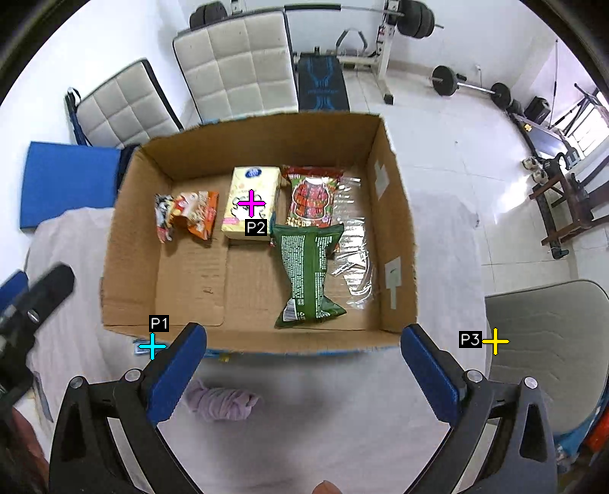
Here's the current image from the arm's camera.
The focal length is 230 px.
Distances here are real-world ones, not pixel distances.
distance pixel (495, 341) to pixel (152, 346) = 82.7 centimeters
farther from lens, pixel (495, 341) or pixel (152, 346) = Pixel (495, 341)
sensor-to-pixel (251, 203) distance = 27.1 centimeters
